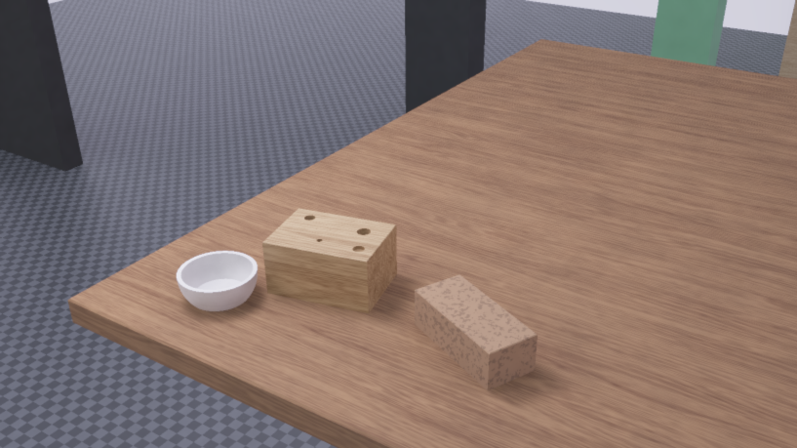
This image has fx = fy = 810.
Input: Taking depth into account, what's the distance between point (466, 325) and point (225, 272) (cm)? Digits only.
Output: 27
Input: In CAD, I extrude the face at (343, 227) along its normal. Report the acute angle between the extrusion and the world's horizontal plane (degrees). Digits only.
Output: 90
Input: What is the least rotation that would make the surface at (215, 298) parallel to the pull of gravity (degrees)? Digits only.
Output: 8
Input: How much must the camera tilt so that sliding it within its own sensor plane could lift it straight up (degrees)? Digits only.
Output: 28
